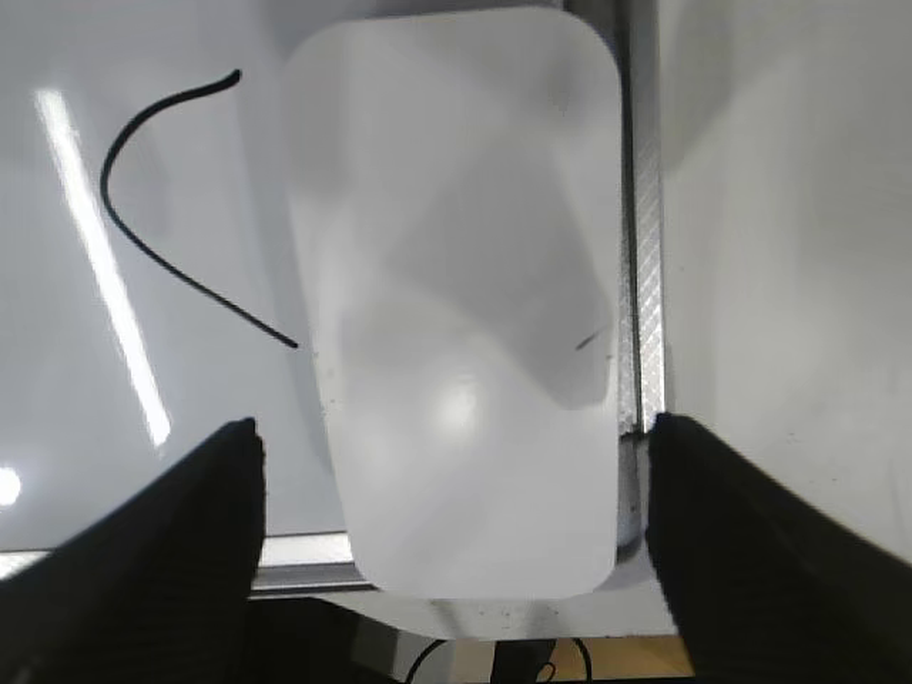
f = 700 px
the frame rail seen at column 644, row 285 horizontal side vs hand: Right.
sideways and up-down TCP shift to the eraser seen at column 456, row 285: Right: 0.1 cm, up: 2.5 cm.
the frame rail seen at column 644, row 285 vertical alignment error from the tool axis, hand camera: Up: 1.3 cm.
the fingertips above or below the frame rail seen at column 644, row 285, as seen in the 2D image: Below.
